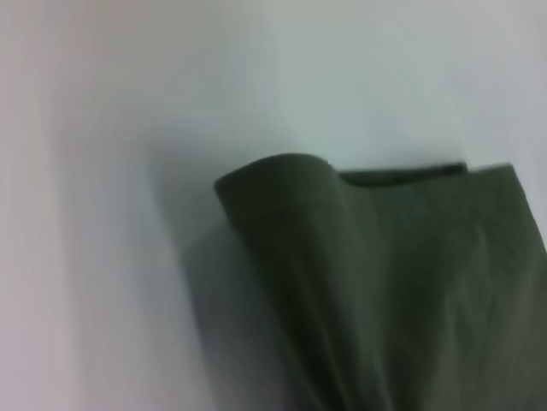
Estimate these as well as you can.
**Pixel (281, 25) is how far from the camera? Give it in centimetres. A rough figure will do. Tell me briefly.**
Somewhere near 28 cm.

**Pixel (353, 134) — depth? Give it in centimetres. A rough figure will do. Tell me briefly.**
Looks like 30 cm.

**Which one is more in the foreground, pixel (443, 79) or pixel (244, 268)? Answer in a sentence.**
It's pixel (244, 268).

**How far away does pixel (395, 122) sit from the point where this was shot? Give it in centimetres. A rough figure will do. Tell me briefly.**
Roughly 33 cm from the viewpoint.

